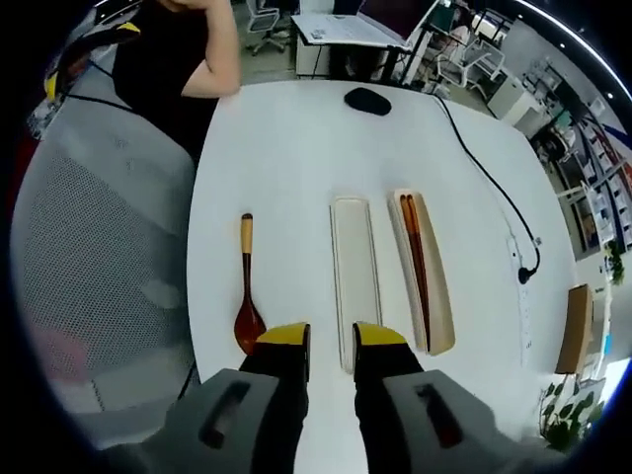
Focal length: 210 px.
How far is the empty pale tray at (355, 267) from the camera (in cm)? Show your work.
True size ≈ 5.5 cm
Opposite edges: (335, 286), (377, 283)
Apparent size = √((377 - 335)² + (286 - 283)²) = 42 px
Distance from the camera = focal length × true size / apparent size = 210 × 5.5 / 42 = 27.5 cm
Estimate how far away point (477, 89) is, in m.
2.344
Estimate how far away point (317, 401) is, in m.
0.195
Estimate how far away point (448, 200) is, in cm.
32.5
